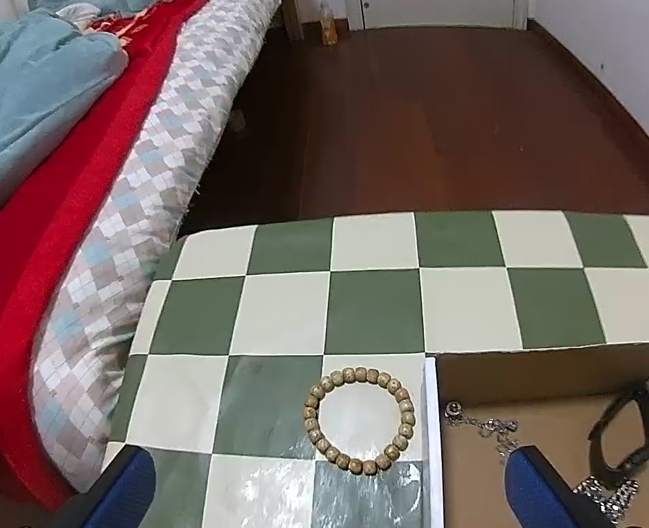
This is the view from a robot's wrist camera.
Operator: What is the depth value of the glossy checkered tabletop at [373, 310]? Use meters.
Robot: 0.328
Operator: Compute the depth of pixel [190, 285] in camera coordinates. Use meters.
Robot: 0.376
Operator: Please determine whether pixel [119, 122] is closer to the camera than pixel [434, 360].
Robot: no
